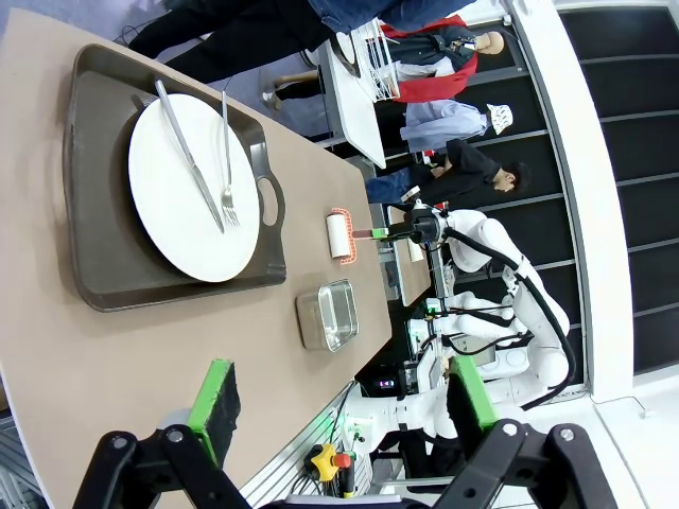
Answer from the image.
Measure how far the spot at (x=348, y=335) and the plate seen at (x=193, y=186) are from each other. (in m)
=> ~0.47 m
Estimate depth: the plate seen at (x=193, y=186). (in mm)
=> Approximately 478 mm.
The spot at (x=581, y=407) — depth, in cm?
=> I'd estimate 291 cm.
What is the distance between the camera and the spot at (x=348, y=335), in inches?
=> That's 32 in.
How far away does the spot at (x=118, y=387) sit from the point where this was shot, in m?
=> Close to 0.33 m.
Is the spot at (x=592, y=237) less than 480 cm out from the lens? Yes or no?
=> Yes.
